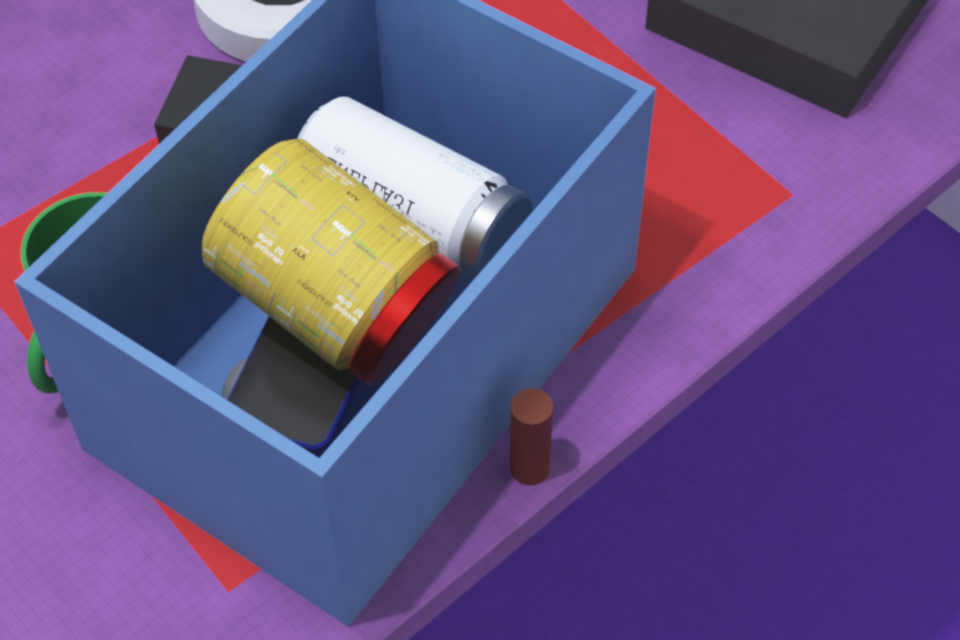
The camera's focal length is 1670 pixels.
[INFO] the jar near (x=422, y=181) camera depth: 94 cm
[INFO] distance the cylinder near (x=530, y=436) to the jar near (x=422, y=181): 16 cm
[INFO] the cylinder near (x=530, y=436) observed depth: 93 cm
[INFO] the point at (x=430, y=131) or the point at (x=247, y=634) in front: the point at (x=247, y=634)
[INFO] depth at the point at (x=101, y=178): 111 cm
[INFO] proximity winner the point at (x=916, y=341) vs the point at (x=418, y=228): the point at (x=418, y=228)
